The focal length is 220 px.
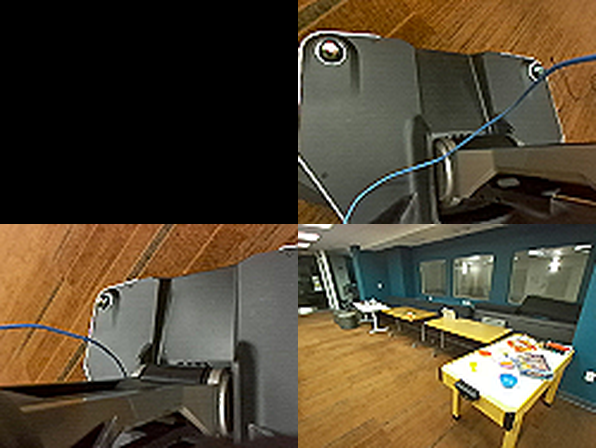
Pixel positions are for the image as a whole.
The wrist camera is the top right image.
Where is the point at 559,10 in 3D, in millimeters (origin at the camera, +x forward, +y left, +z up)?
(1239, -644, 584)

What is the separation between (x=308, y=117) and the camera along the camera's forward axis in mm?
383

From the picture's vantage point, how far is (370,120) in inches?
16.51

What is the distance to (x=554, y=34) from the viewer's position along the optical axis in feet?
3.89

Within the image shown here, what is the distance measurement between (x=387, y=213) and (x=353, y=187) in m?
0.32

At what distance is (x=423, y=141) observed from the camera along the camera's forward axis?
424 millimetres

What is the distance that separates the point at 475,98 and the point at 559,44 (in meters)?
0.88

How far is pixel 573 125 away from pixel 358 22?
1.10 meters

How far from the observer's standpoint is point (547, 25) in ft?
3.85

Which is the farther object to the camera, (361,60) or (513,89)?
(513,89)

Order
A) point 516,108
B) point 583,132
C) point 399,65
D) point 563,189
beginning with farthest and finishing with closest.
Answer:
point 583,132, point 516,108, point 399,65, point 563,189

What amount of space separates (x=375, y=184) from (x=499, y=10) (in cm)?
98.6

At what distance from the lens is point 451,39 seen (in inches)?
35.66

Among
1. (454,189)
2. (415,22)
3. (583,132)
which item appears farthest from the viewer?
(583,132)

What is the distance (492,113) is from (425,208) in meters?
0.28

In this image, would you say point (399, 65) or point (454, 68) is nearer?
point (399, 65)

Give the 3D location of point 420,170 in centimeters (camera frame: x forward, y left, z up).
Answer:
(40.0, 4.8, -10.8)

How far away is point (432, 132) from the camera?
488 mm

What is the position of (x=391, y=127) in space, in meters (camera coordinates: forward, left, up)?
(0.428, 0.108, -0.031)

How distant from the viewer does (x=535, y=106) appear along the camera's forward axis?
2.038 feet

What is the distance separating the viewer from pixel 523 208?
256 millimetres

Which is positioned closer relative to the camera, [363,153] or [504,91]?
[363,153]

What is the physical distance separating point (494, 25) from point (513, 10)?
0.16 metres
